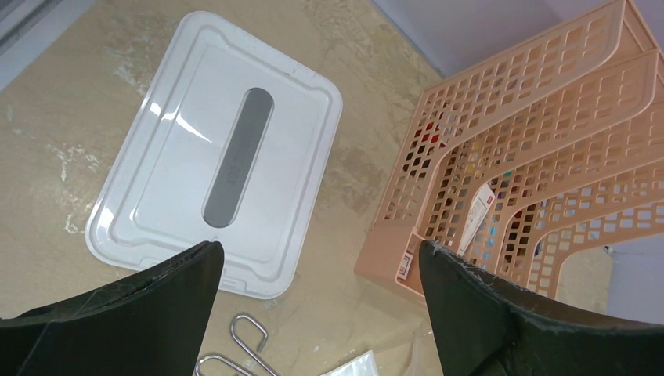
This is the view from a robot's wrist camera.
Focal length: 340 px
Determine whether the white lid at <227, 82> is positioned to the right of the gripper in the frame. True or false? false
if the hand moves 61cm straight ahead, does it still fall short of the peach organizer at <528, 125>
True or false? false
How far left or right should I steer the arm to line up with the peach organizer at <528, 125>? 26.1cm to the right, roughly.
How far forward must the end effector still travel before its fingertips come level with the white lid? 26.9cm ahead.
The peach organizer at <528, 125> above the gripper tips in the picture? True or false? True.
